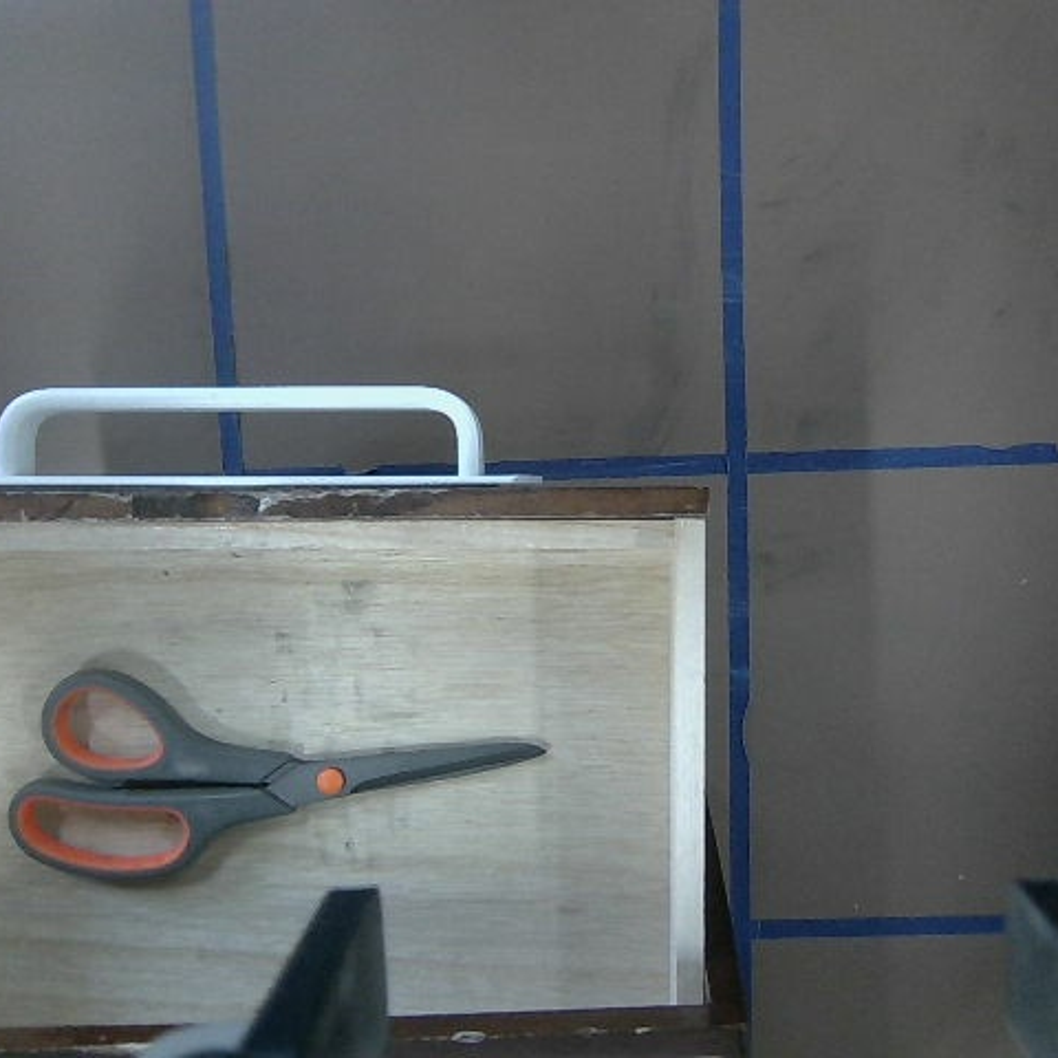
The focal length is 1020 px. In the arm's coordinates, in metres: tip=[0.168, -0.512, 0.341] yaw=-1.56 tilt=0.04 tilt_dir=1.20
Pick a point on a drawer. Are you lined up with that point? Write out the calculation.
Drawer: pixel (366, 616)
Going straight down, the gripper lands at: (665, 635)
Offset right in the image: about -0.113 m
Offset up in the image: about 0.009 m
Image right, in the arm's axes = (cos(yaw), sin(yaw)) = (cos(-1.56), sin(-1.56)) = (0.011, -1.000)
Image up, in the arm's axes = (-sin(yaw), cos(yaw)) = (1.000, 0.011)
Move = offset right * image right + offset up * image up = -0.113 * (0.011, -1.000) + 0.009 * (1.000, 0.011) = (0.008, 0.113) m
Goal = tip + move = (0.168, -0.512) + (0.008, 0.113) = (0.176, -0.399) m
Distance to move = sqrt(0.008^2 + 0.113^2) = 0.113 m
Lined up (within 0.02 m)? 0.113 >= 0.02, so no
